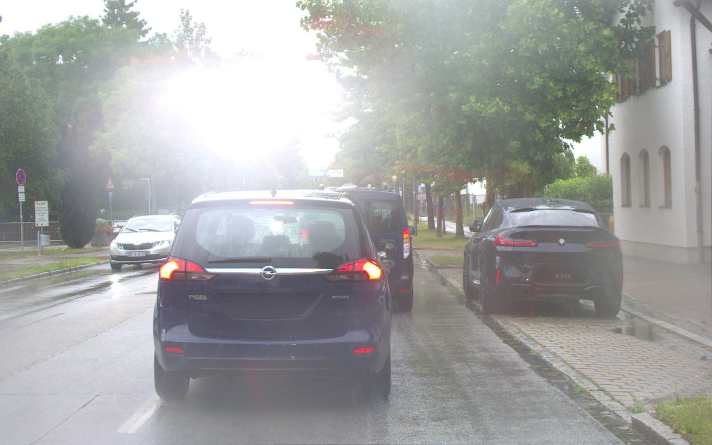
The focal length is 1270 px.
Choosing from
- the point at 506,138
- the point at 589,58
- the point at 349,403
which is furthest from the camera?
the point at 506,138

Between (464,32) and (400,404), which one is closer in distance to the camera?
(400,404)

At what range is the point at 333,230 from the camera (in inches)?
354

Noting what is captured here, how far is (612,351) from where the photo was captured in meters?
13.6

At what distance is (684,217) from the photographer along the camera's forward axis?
29.7 m

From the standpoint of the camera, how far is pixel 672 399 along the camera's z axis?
33.2 feet

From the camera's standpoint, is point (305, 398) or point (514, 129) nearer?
point (305, 398)

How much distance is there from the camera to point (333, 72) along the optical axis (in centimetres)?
2923

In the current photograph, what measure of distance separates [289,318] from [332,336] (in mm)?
349

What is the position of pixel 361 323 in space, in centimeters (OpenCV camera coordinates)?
(5, 74, 895)

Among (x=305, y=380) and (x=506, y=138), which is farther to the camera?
(x=506, y=138)

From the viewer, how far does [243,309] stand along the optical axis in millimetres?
8997

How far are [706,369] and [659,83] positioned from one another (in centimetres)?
2062

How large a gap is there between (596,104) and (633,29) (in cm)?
332

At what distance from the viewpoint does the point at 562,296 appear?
17.0 metres

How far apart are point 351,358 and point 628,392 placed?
2929 millimetres

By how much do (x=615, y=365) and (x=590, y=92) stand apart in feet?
56.5

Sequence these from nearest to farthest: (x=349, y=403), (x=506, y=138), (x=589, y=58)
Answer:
1. (x=349, y=403)
2. (x=589, y=58)
3. (x=506, y=138)

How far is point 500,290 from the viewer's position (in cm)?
1724

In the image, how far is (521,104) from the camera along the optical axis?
2893cm

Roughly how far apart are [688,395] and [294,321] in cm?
349

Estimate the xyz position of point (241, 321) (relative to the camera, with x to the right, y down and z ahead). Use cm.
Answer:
(-80, 73, 901)

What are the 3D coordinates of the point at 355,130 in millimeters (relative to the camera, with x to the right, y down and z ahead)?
(86, -3274, 47795)
